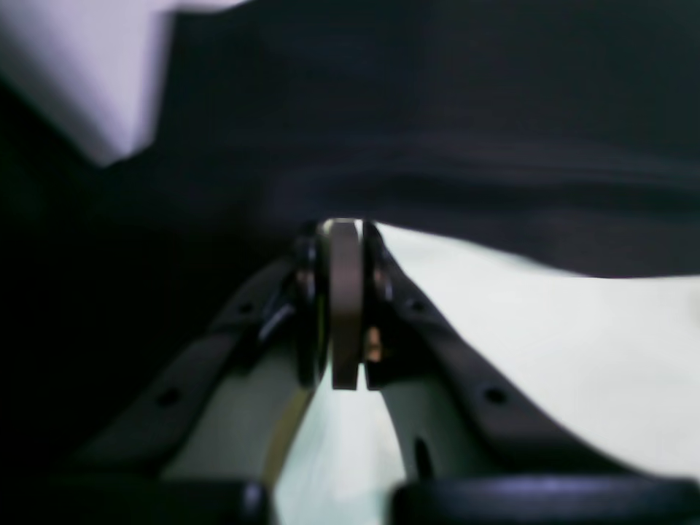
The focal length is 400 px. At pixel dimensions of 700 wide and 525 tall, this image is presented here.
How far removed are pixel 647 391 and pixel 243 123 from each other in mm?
277

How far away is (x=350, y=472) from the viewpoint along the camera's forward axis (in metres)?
0.207

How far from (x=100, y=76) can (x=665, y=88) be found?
0.328 meters

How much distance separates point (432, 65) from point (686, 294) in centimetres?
20.2

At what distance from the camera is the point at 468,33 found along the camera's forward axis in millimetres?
259

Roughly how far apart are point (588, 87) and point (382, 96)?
13.1 centimetres

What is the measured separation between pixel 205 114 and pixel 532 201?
204mm

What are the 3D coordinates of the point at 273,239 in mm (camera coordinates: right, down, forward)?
(-45, -13, 228)

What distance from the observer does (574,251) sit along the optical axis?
0.769 ft

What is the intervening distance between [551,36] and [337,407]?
0.268 metres

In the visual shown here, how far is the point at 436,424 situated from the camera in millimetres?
69

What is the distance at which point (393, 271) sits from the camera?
9.9 centimetres

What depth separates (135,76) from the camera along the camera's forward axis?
223 millimetres

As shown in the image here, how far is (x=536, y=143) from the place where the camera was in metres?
0.247

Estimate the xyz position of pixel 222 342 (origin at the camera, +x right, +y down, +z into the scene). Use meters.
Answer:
(-0.024, 0.015, 0.074)

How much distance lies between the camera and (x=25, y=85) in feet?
0.510

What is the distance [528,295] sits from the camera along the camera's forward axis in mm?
229

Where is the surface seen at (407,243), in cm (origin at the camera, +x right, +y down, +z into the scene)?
(3.3, -1.1, 23.2)
